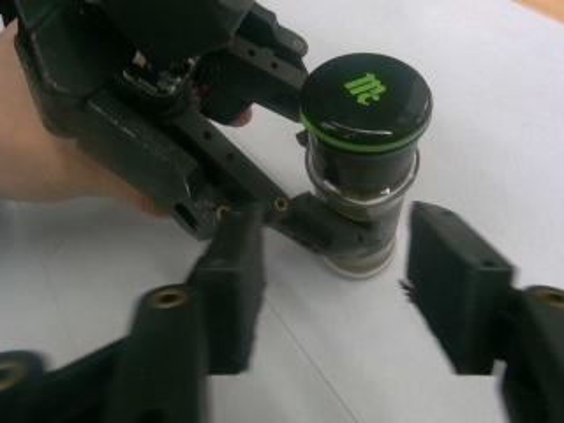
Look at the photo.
(1) Please work out how wide the black lid at (367, 99) is. Measure in centimeters.
Solution: 3.9cm
(2) Find the distance between the black lid at (367, 99) and the camera. Measure in centimeters.
Solution: 11.3cm
